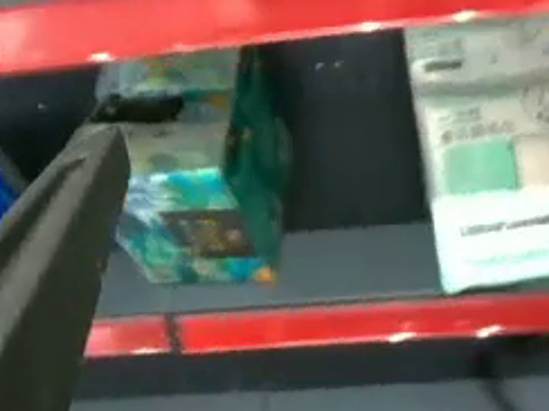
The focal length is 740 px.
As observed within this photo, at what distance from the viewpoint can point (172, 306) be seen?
74.5 centimetres

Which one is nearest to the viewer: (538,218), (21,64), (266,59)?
(21,64)

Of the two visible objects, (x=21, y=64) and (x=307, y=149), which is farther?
(x=307, y=149)

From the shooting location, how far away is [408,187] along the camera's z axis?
76.9 centimetres

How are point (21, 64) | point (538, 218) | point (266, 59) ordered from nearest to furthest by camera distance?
point (21, 64) → point (538, 218) → point (266, 59)

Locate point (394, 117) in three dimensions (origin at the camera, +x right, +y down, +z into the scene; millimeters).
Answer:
(137, -98, 815)

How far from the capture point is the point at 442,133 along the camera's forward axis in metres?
0.69

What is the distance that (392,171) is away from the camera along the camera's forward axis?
0.78m

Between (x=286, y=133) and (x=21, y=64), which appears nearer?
(x=21, y=64)

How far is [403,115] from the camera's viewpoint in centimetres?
82.1

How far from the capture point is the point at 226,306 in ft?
2.40

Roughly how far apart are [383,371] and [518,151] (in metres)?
0.44

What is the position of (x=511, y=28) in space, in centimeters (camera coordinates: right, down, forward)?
(23.6, -17.5, 70.5)

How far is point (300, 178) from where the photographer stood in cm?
80.4

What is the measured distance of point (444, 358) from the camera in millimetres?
993

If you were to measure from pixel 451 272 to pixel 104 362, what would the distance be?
63.7 cm

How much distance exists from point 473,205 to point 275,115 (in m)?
0.23

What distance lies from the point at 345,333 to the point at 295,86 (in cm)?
28.0

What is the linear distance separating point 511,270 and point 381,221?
15.1cm

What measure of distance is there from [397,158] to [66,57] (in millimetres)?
425

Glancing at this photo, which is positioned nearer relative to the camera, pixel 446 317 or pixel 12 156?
pixel 446 317

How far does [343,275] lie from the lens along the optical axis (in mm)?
725

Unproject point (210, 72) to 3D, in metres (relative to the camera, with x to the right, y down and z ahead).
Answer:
(-0.054, -0.119, 0.674)
